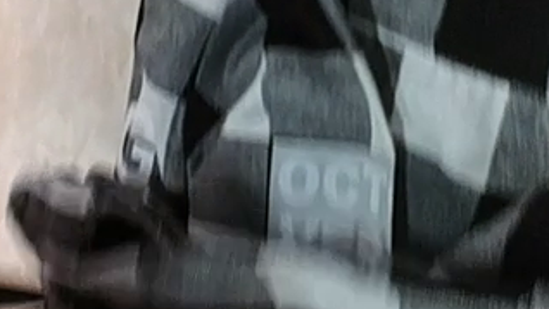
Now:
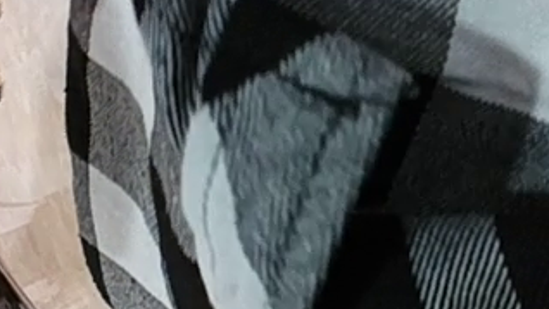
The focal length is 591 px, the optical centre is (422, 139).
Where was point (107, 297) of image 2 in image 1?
out of view
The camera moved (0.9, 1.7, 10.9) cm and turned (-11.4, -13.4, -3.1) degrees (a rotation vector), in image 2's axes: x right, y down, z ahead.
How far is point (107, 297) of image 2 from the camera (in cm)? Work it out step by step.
Same point in image 1: out of view, so can't triangulate
Depth by eye ≈ 20.4 cm
